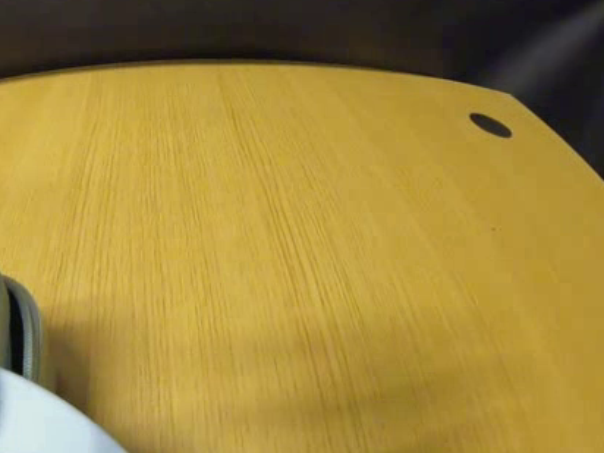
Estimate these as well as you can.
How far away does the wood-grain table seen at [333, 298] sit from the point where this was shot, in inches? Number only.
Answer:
10.3
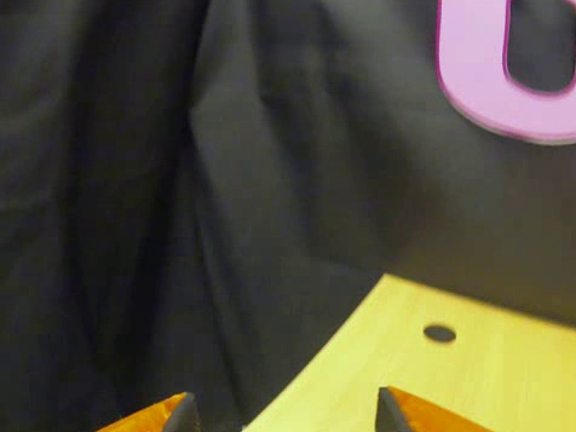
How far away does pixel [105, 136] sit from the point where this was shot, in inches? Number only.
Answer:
20.8
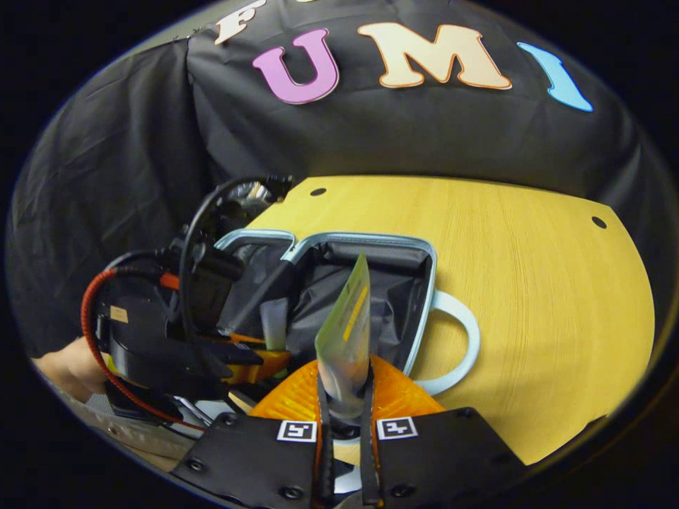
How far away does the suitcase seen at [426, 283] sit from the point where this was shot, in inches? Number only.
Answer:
11.8
